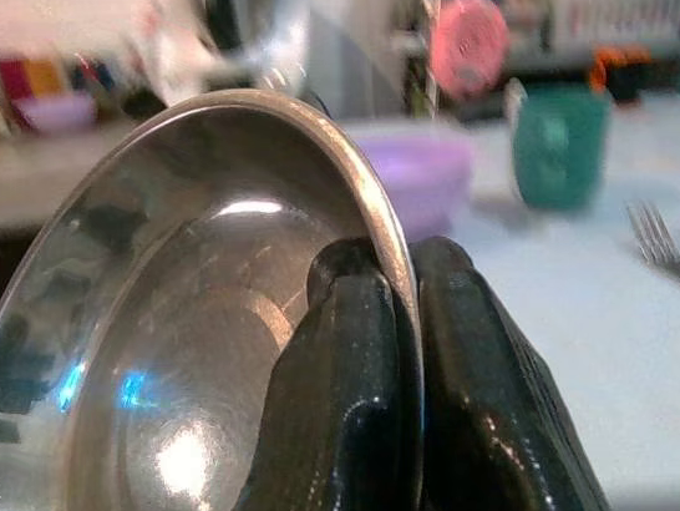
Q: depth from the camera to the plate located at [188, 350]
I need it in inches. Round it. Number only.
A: 6
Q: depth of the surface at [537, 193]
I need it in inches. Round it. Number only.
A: 16
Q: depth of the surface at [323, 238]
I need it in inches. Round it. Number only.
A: 5
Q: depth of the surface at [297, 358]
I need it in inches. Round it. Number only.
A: 3
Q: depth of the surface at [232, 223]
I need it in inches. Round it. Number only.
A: 6
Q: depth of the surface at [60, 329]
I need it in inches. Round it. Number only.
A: 7
